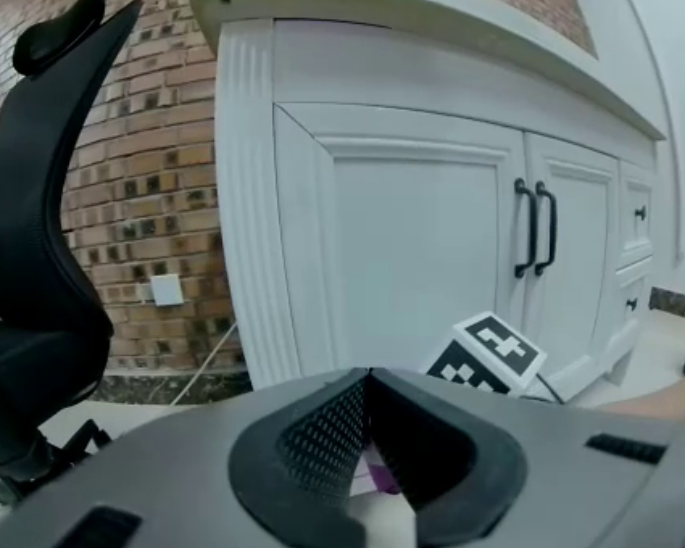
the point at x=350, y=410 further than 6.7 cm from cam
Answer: Yes.
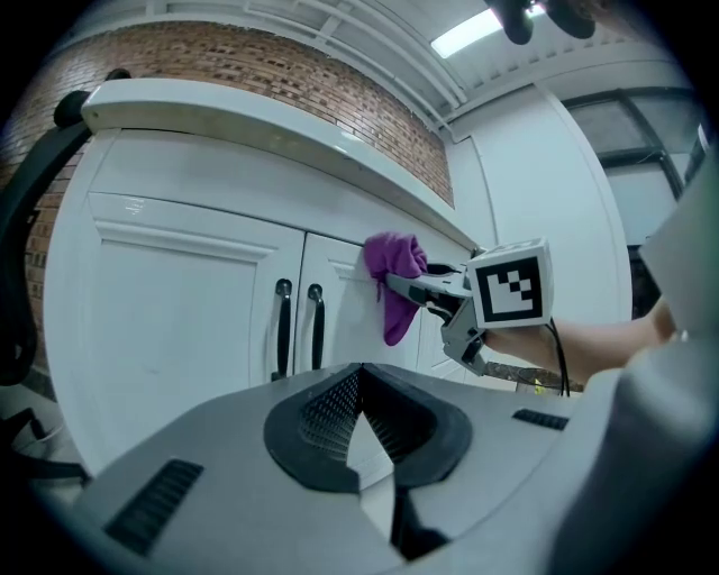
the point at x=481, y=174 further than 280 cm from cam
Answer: No.
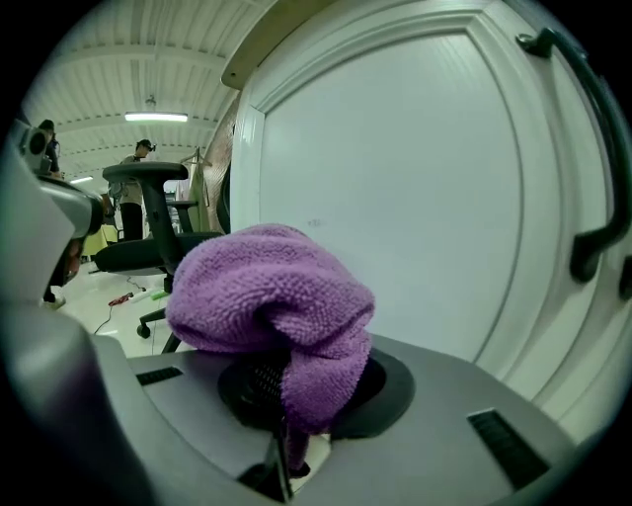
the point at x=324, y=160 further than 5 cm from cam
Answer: Yes.
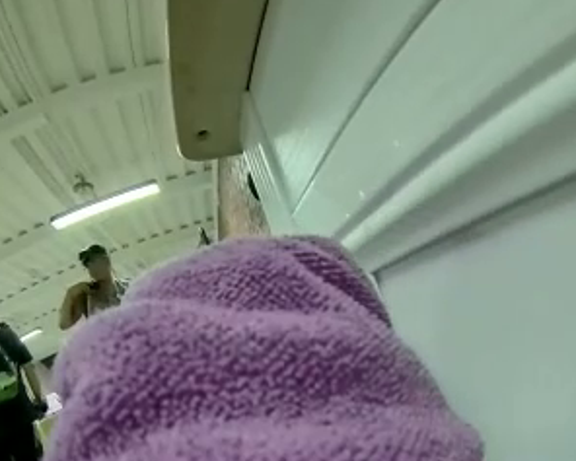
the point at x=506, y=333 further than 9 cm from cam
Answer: No.
